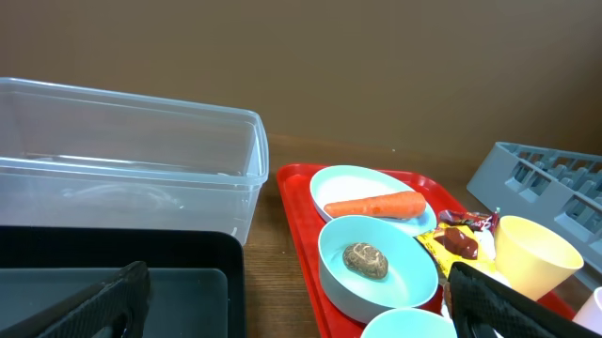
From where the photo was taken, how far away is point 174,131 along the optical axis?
0.418 m

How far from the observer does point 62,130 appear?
0.389m

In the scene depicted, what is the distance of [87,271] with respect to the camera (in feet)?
0.881

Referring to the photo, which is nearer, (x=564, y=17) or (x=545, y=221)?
(x=545, y=221)

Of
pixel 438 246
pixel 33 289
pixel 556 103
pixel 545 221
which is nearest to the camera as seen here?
pixel 33 289

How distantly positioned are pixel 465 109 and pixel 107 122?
0.673 metres

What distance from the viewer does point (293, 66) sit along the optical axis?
0.564 m

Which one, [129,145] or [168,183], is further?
[129,145]

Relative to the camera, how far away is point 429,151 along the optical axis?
0.708m

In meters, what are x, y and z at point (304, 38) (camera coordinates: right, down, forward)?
(0.005, -0.235, 0.541)

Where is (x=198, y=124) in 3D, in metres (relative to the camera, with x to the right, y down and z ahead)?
(-0.140, -0.063, 0.418)

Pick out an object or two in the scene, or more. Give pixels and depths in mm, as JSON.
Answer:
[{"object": "tub", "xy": [132, 154], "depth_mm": 422}]

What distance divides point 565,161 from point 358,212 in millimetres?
513

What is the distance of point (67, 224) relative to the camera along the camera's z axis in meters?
0.276

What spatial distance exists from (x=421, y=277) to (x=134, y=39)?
21.69 inches

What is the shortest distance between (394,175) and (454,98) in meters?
0.247

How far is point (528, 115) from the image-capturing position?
698mm

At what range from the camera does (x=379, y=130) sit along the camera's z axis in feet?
2.170
